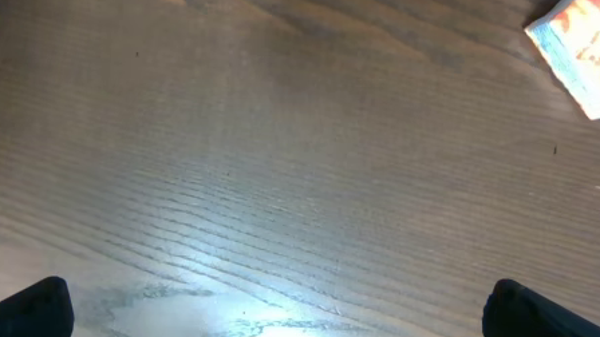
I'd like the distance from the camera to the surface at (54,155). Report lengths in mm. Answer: 285 mm
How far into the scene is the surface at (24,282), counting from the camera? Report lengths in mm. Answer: 295 mm
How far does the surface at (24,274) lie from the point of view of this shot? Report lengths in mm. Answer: 294 mm
